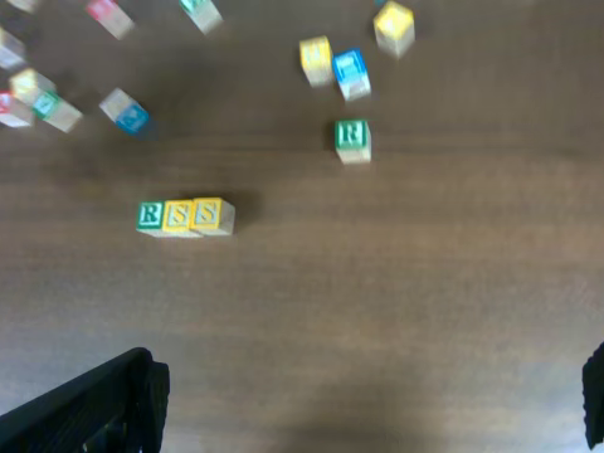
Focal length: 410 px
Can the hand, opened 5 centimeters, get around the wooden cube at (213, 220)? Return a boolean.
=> True
